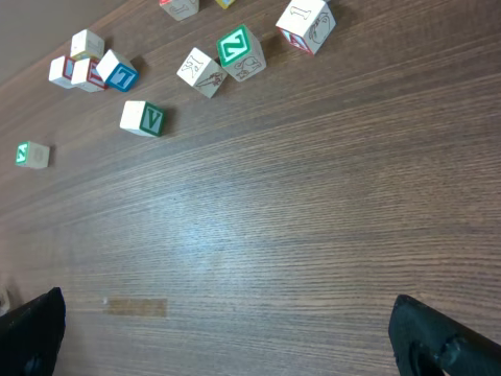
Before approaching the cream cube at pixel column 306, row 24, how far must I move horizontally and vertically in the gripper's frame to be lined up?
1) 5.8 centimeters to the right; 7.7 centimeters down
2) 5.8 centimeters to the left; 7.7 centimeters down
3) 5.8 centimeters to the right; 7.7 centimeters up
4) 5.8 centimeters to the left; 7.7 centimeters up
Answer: 3
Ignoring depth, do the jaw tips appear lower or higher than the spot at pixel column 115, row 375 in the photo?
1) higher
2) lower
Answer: 1
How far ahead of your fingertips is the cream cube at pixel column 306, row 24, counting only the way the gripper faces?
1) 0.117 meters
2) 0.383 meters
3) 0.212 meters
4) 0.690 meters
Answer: 3
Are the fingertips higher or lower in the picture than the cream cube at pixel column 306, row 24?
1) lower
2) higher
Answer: 1
